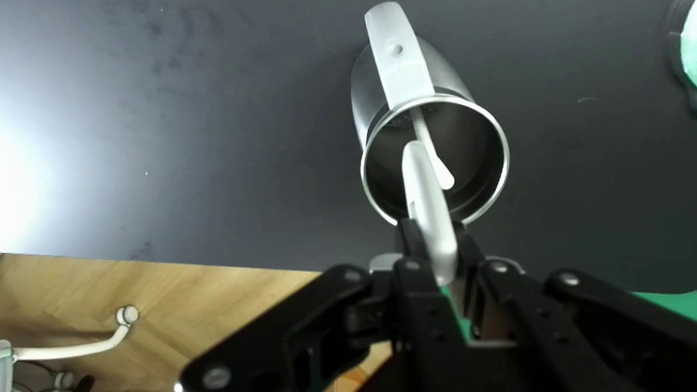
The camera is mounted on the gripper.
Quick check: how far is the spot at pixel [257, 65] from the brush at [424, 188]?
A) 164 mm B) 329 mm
B)
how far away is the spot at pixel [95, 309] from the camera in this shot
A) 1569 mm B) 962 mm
A)
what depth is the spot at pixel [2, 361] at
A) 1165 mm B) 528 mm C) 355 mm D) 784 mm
A)
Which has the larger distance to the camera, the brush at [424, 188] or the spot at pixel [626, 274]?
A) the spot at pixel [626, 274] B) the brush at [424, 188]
A)
